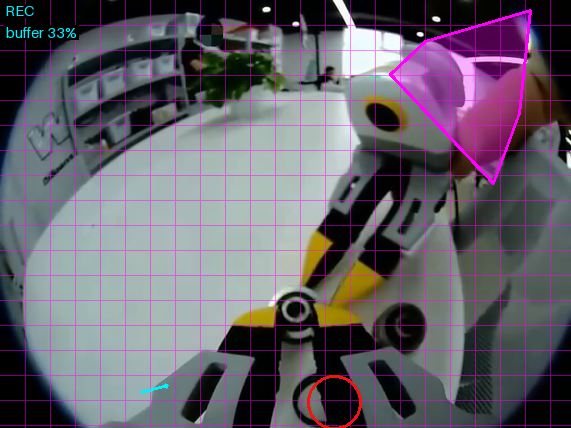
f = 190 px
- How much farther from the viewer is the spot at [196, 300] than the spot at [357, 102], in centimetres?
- 5 cm behind.
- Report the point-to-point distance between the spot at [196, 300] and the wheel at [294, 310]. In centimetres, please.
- About 9 cm apart.
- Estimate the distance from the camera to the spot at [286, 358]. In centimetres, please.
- About 11 cm from the camera.
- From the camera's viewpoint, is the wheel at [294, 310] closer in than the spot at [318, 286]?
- Yes.
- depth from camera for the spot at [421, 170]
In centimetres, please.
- Looks like 11 cm.
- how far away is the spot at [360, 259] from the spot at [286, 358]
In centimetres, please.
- Straight line: 9 cm.
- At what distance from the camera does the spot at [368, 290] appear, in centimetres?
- The depth is 11 cm.
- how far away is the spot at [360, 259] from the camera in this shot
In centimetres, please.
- 12 cm, roughly.
